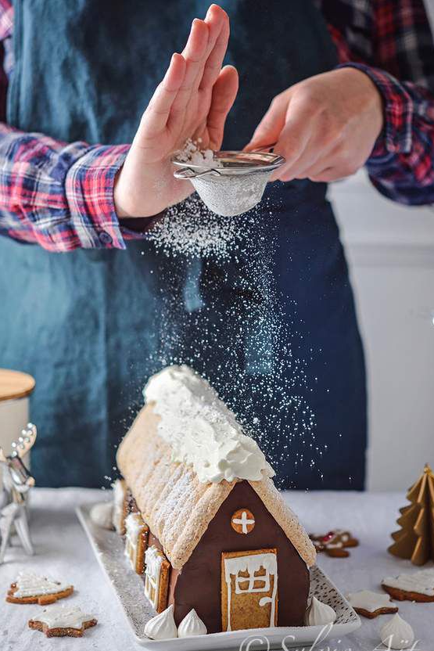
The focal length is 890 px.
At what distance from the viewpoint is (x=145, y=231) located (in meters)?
0.92

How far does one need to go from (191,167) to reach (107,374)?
0.42 meters

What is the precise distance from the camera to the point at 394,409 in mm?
1743

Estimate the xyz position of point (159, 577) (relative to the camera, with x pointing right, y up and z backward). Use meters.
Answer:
(-0.05, -0.23, -0.81)

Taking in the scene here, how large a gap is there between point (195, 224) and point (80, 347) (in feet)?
1.11

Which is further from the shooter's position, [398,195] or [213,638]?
[398,195]

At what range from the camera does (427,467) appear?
0.99 m

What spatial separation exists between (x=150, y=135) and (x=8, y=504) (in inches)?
17.1

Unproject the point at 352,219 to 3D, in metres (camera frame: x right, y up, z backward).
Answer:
(0.26, 0.20, -1.72)

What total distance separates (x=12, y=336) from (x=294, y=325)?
55 cm

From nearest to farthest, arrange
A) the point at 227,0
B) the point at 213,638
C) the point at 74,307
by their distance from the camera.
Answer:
the point at 213,638 < the point at 227,0 < the point at 74,307

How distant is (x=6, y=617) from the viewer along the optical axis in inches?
32.9

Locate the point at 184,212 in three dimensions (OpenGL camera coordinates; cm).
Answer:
(-3, 11, -86)

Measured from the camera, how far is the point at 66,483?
1.16 metres

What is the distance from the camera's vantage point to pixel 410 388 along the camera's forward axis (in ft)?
5.72

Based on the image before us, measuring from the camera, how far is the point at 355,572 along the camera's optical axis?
944 millimetres

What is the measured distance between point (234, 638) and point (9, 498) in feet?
1.07

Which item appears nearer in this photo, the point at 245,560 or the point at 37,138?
the point at 245,560

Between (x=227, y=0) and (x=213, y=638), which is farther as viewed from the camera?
(x=227, y=0)

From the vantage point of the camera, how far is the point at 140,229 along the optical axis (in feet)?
3.03

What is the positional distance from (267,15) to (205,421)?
0.42m

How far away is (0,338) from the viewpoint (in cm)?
123

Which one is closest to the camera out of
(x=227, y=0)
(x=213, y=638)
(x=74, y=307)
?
(x=213, y=638)
